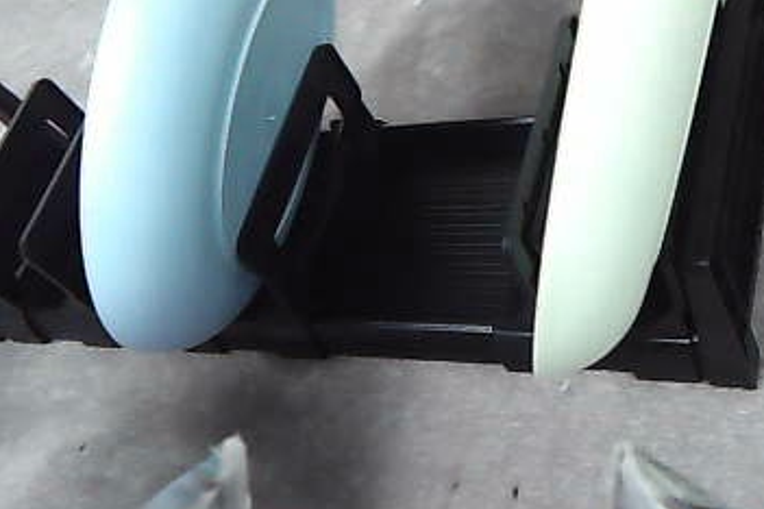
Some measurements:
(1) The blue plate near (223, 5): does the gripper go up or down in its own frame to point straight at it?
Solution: You'd move up.
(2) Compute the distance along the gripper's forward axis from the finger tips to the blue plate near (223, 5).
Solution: Close to 193 mm.
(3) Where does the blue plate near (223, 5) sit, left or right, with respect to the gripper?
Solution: From what I can see, left.
